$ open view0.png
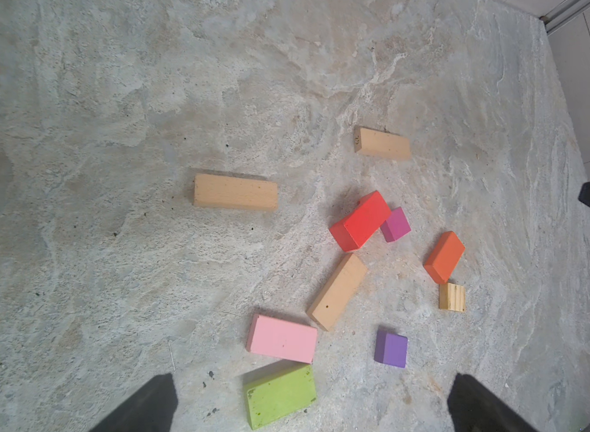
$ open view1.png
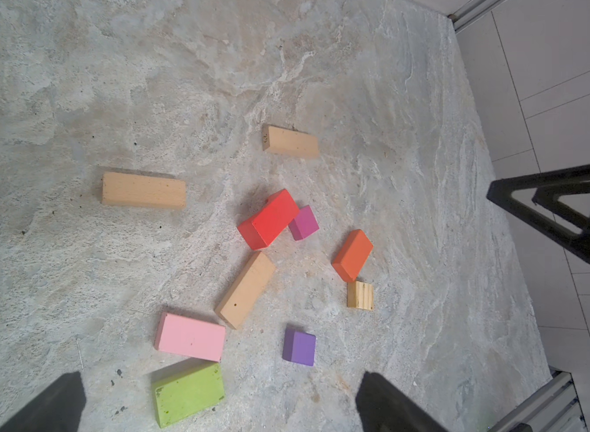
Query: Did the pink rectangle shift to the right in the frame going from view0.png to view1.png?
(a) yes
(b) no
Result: b
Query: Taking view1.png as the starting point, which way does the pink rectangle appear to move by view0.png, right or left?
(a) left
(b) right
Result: b
